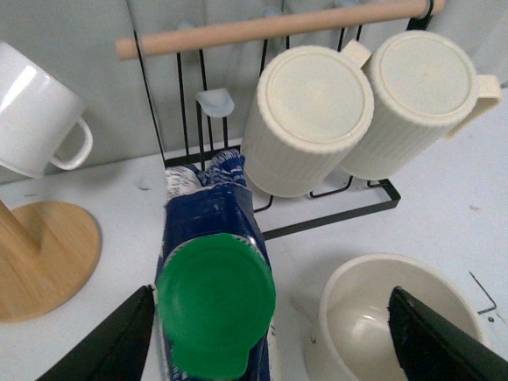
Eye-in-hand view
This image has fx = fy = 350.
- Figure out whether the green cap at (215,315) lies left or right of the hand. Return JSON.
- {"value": "left"}
